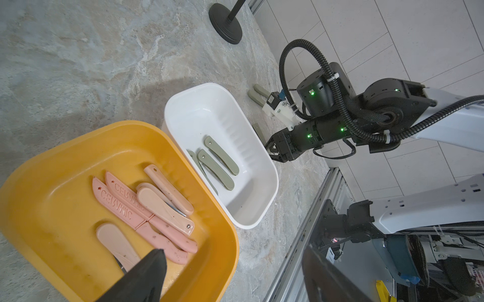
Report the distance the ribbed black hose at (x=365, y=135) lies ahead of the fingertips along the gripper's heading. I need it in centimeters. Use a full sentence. Ignoring sideways offset, the ribbed black hose at (x=365, y=135) is ahead of the fingertips along the gripper's axis by 18.9 centimeters.
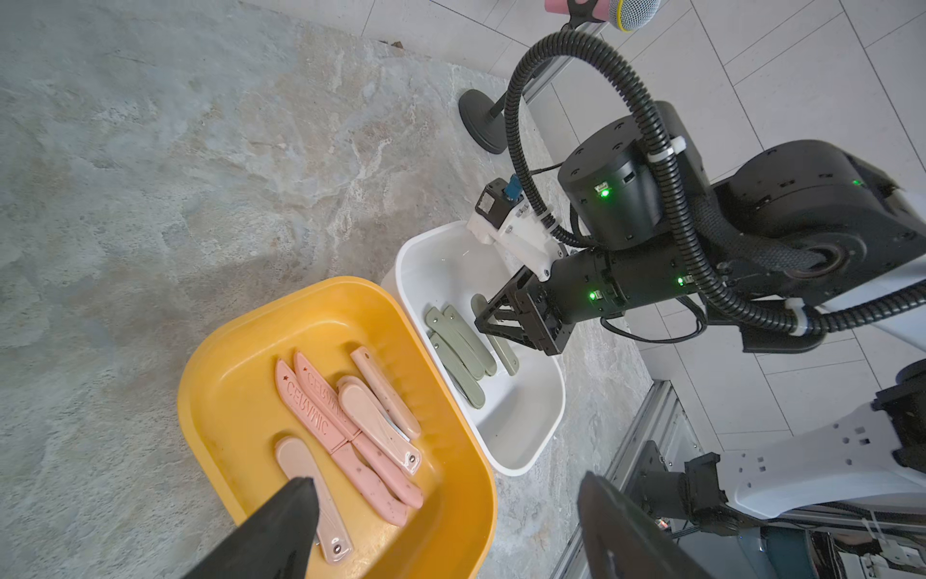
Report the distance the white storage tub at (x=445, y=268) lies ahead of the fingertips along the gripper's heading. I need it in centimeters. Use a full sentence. Ignoring sideways offset, the white storage tub at (x=445, y=268) is ahead of the fingertips along the gripper's axis by 32.2 centimeters.
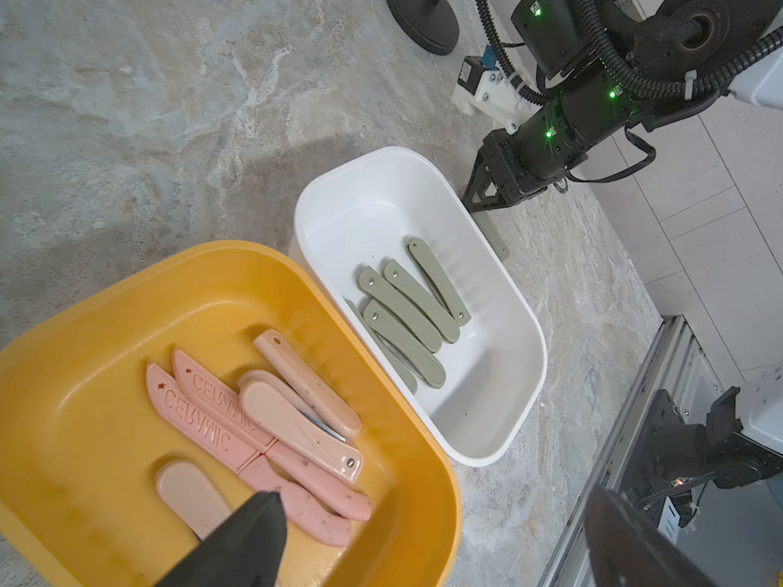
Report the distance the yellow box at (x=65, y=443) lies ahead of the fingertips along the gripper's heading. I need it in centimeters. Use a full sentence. Ignoring sideways offset, the yellow box at (x=65, y=443) is ahead of the fingertips along the gripper's axis by 7.9 centimeters.
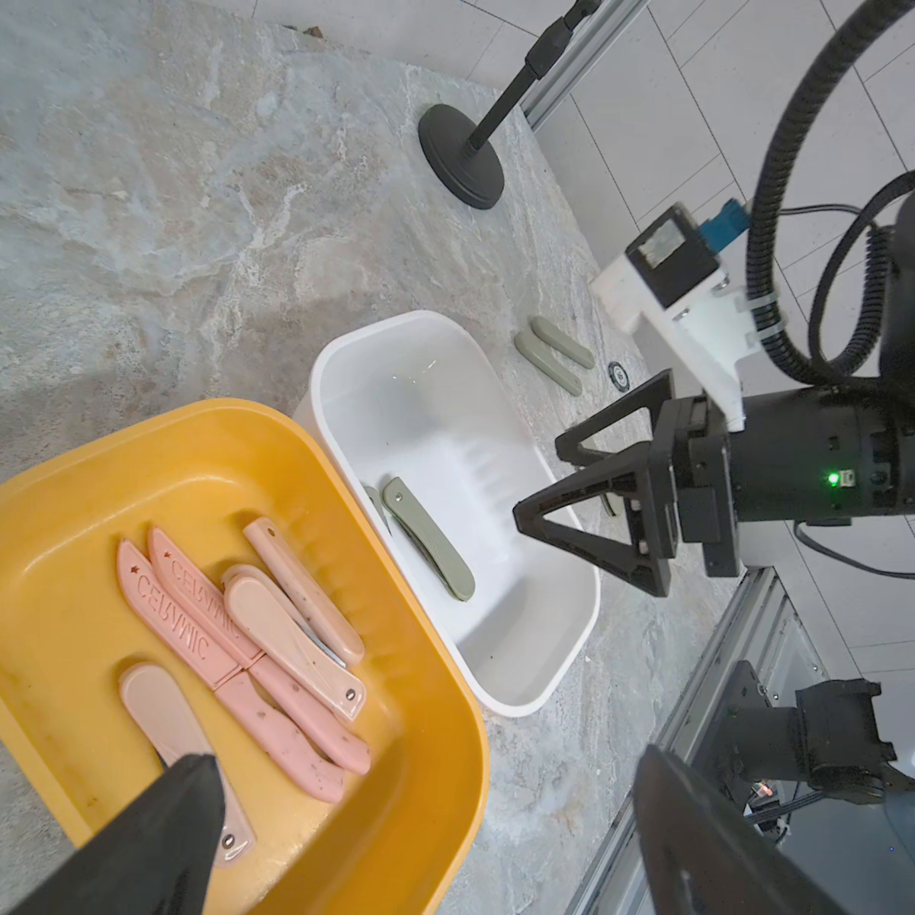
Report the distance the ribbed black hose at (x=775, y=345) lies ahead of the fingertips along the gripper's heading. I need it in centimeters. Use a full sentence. Ignoring sideways offset, the ribbed black hose at (x=775, y=345) is ahead of the fingertips along the gripper's axis by 14.4 centimeters.
